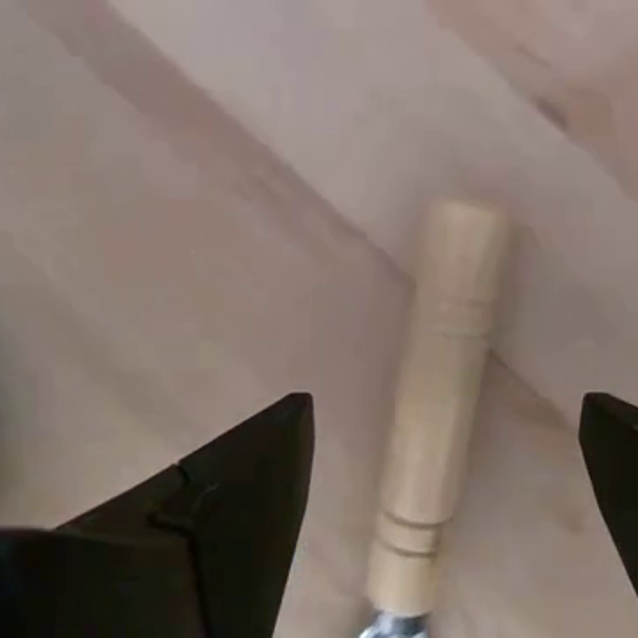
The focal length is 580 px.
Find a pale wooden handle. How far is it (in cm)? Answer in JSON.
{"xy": [468, 229], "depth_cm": 11.4}
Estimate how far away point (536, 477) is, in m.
0.137
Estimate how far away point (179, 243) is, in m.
0.138
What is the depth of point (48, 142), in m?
0.137
